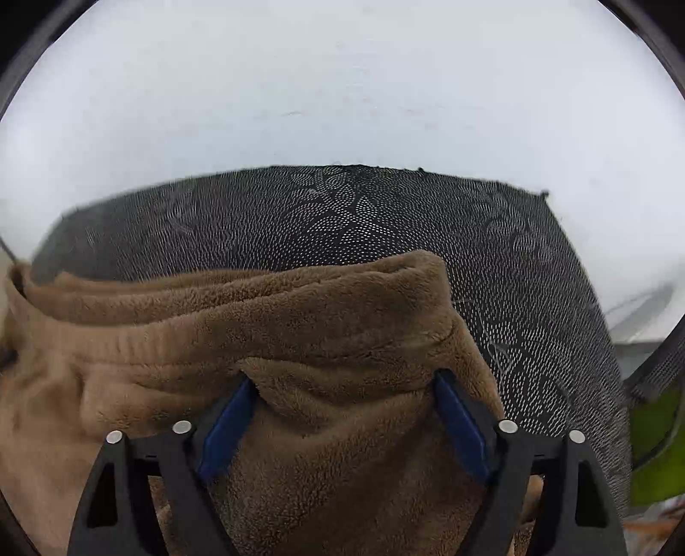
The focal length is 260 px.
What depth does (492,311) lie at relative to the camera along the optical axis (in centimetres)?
22.5
